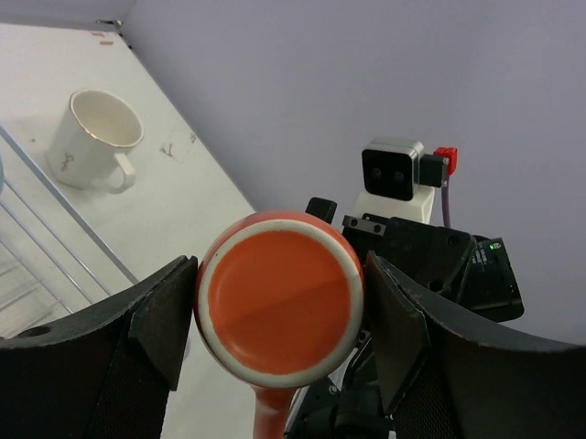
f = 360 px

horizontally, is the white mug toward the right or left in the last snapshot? Left
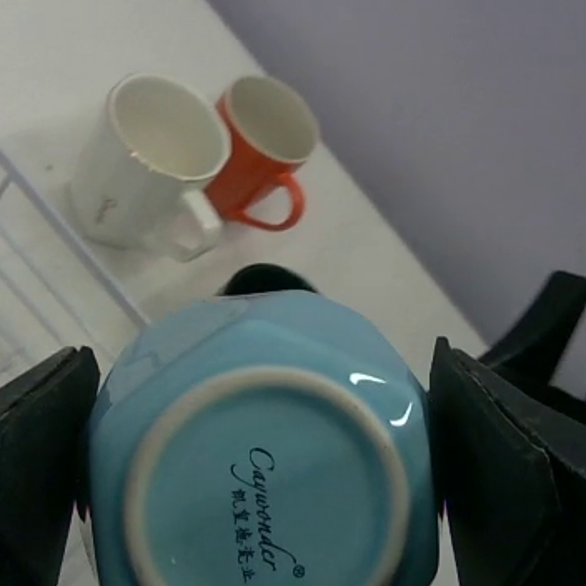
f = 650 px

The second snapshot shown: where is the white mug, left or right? Left
